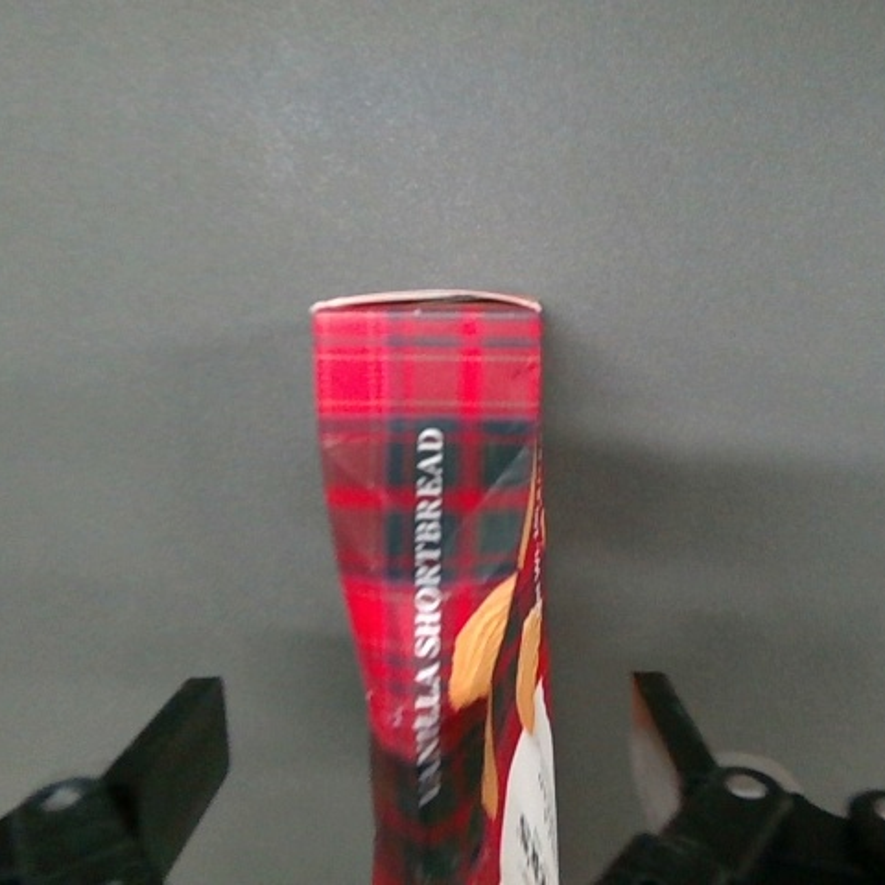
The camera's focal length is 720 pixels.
State the lateral offset of the red cookie box at [434, 609] with respect to the gripper tips.
Answer: 0.5 cm to the right
Give me the depth of the red cookie box at [434, 609].
Answer: About 13.0 cm
Robot, how far up or down in your own frame do you need to shift to line up with the red cookie box at [434, 609]?
Answer: 2.9 cm up
